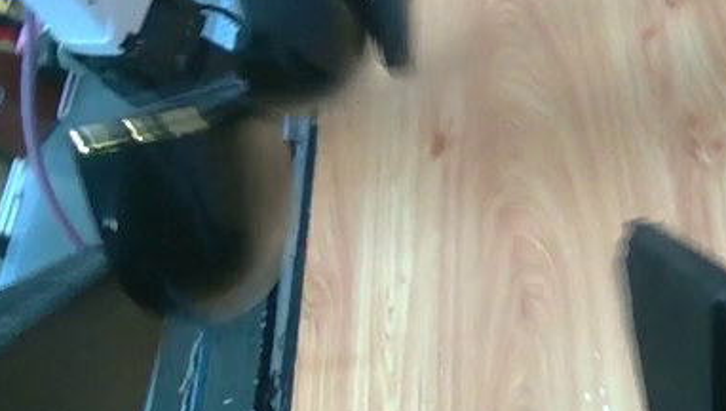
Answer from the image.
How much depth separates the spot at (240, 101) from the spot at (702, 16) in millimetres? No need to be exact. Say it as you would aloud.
two hundred sixty-seven millimetres
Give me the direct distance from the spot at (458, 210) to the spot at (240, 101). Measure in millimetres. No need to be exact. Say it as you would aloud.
three hundred fifty-four millimetres
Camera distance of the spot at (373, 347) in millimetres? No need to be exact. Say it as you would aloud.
four hundred sixty-seven millimetres
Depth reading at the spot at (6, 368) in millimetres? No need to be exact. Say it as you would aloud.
ninety-five millimetres
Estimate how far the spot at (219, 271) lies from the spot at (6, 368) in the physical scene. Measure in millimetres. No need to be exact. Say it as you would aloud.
twenty-seven millimetres
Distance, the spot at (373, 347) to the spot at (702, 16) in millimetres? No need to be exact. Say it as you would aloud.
two hundred forty-eight millimetres
